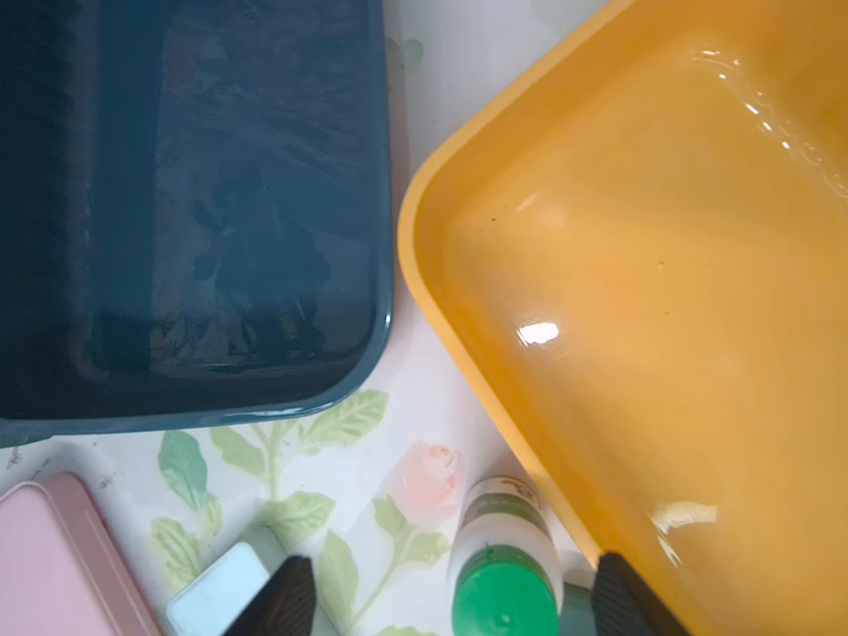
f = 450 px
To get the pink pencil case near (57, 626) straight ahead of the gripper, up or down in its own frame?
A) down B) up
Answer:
A
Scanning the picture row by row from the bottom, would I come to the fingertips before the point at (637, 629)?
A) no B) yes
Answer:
A
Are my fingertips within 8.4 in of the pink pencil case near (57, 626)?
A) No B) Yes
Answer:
A
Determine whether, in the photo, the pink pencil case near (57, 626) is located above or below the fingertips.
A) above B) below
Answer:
B
